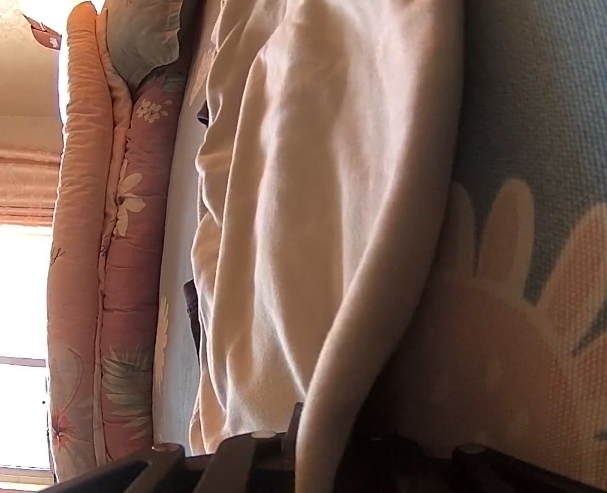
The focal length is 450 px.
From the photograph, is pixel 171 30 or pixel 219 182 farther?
pixel 171 30

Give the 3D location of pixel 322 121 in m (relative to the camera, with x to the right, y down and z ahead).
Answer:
(0.007, -0.048, 0.167)

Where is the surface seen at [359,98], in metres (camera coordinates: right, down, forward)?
(0.019, -0.052, 0.149)

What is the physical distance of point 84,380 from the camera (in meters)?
0.731

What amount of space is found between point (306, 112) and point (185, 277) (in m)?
0.347

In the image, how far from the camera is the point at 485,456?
0.262 ft

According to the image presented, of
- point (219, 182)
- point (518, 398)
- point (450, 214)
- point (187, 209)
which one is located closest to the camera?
point (518, 398)

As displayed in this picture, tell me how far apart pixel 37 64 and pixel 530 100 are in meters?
2.188

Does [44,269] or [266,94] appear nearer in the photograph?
[266,94]

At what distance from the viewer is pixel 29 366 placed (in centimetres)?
204.4

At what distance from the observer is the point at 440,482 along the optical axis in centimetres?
7.6

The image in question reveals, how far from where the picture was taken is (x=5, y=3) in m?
1.199

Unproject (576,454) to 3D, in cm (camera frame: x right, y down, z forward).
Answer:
(5.1, 3.8, 6.6)

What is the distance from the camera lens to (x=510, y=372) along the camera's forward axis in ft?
0.277

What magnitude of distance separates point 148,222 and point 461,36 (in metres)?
0.750

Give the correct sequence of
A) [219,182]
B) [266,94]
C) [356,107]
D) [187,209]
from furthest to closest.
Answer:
[187,209], [219,182], [266,94], [356,107]

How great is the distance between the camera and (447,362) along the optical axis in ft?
0.338

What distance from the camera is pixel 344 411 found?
0.099 m

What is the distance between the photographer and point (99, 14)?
82.6 centimetres

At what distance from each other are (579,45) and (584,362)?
0.209 feet

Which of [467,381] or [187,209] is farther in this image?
[187,209]

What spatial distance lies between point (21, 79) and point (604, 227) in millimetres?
2396

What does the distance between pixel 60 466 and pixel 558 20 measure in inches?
37.21
